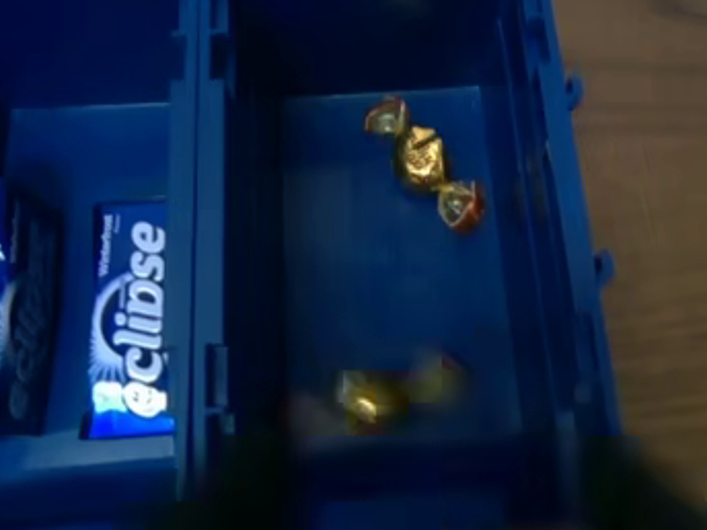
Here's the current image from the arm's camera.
<question>To keep the blue mint pack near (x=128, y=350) in view, which half of the photo should you cover, the left or right?</question>
<answer>Right</answer>
<question>If a tool sits on the left side of the blue mint pack in the camera's view and pushes it sideways, will the blue mint pack move away from the gripper?</question>
<answer>No</answer>
